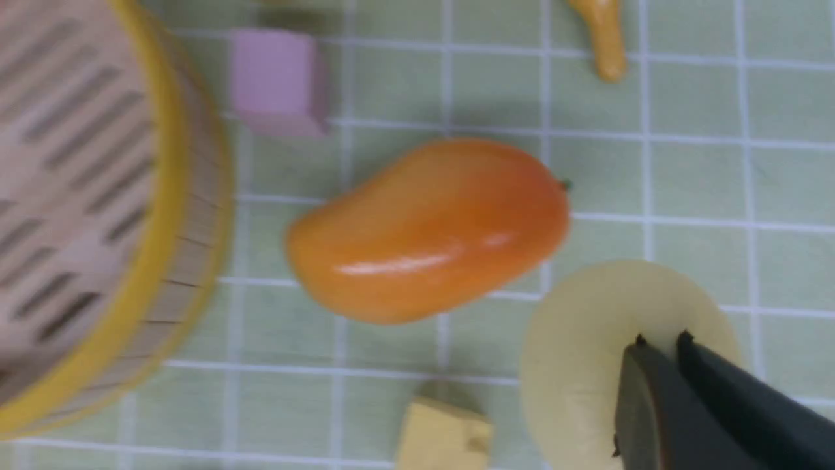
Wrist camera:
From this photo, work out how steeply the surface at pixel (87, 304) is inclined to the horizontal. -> About 5 degrees.
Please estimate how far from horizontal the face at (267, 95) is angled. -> About 2 degrees.
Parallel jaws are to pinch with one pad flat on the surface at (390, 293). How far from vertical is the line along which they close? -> About 34 degrees.
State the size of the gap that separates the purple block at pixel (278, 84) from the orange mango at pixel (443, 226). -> About 40 millimeters.
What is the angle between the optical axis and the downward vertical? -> About 8 degrees.
